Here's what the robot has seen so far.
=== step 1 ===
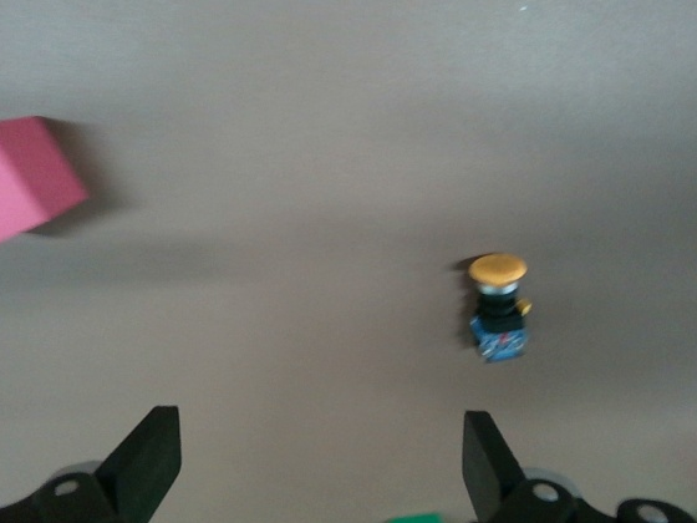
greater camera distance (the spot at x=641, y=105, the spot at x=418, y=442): the spot at x=418, y=442
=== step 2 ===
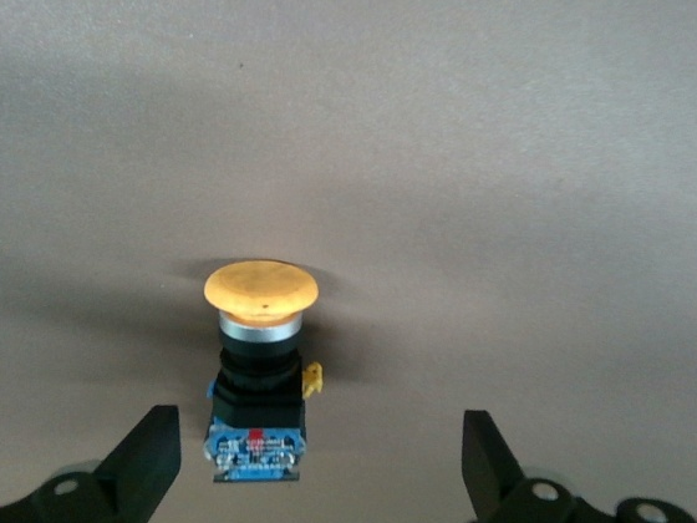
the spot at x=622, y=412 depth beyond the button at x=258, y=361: 5.7 cm
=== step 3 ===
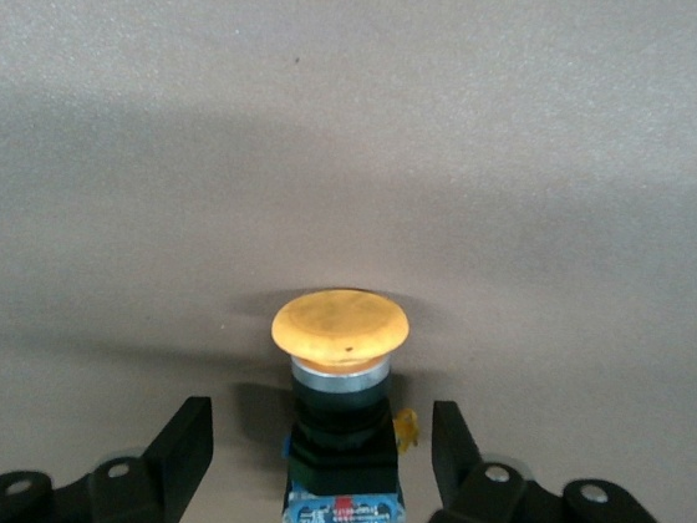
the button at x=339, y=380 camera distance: 13.0 cm
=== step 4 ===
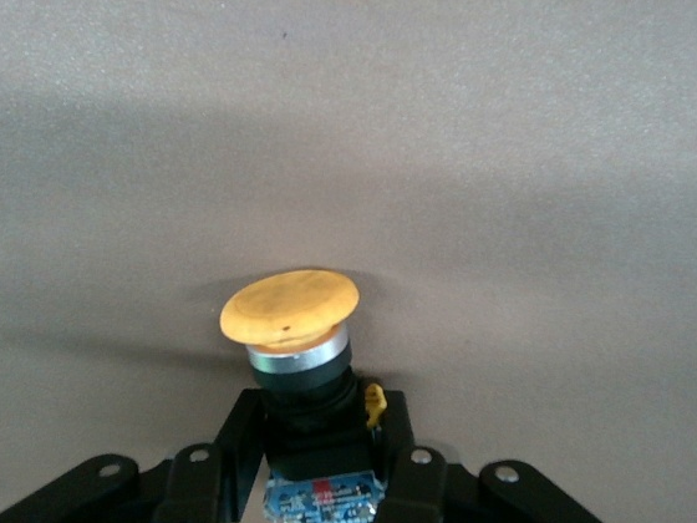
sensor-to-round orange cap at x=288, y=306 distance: 12.5 cm
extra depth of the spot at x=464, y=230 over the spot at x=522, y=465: 3.8 cm
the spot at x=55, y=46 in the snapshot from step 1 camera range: 29.7 cm
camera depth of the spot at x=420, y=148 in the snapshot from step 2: 17.8 cm
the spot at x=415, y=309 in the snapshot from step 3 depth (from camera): 15.7 cm
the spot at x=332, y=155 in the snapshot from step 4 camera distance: 14.2 cm
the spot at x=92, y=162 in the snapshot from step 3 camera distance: 14.3 cm
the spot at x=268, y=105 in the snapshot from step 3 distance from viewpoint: 14.0 cm
